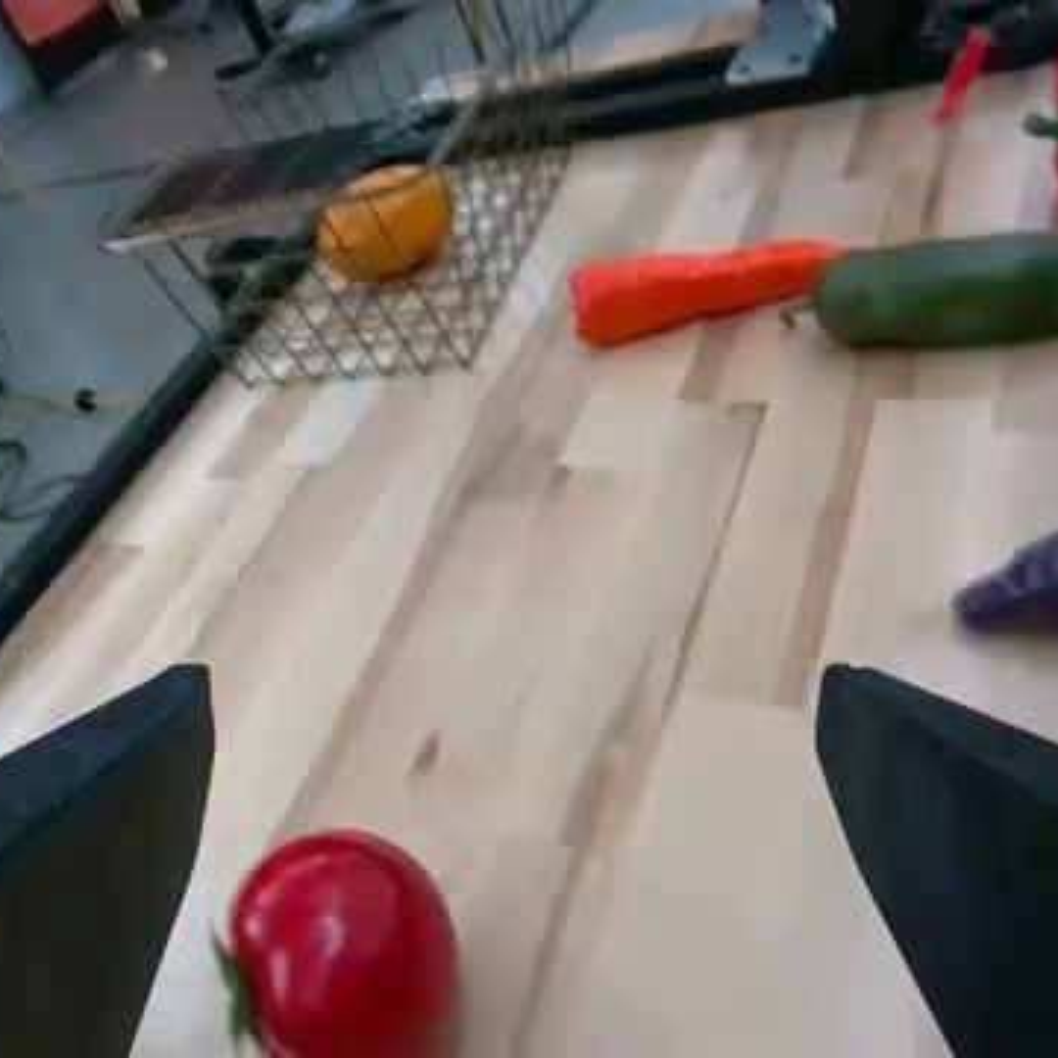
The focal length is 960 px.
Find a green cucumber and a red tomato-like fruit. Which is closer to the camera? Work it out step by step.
Green cucumber: at (1009, 289), depth ≈ 37.7 cm
Red tomato-like fruit: at (339, 959), depth ≈ 24.4 cm
Comparison: 24.4 < 37.7
Answer: red tomato-like fruit
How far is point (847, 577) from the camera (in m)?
0.339
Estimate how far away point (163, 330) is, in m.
2.845
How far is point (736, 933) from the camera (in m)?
0.271
